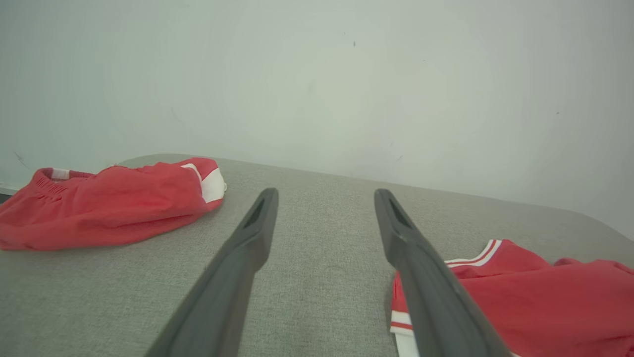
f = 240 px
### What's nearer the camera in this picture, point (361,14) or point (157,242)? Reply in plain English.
That's point (157,242).

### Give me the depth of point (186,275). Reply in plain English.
22.0 cm from the camera.

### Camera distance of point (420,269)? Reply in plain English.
About 6.8 cm from the camera.

